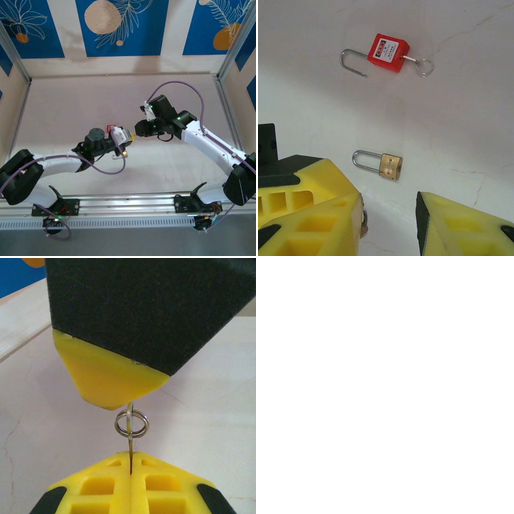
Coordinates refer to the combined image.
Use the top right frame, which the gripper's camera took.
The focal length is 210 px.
tool-frame move to the red padlock seen at (388, 52) ... left: 0.2 cm, up: 3.8 cm, forward: 21.8 cm
gripper advance to level with the small brass padlock seen at (389, 165) ... 15.0 cm
